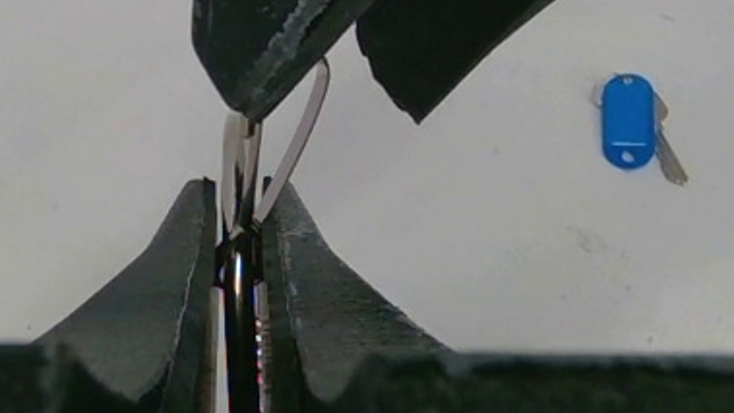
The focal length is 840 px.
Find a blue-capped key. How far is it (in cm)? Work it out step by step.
Location: (626, 92)
Edges: (629, 74), (629, 167)
Size in the image = 167 − 74 = 93 px
Physical size ≈ 4.5 cm
Depth = focal length × physical size ÷ size in the image = 840 × 4.5 ÷ 93 = 40.6 cm
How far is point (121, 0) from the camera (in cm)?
50.9
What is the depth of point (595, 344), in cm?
34.1
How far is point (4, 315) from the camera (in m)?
0.405
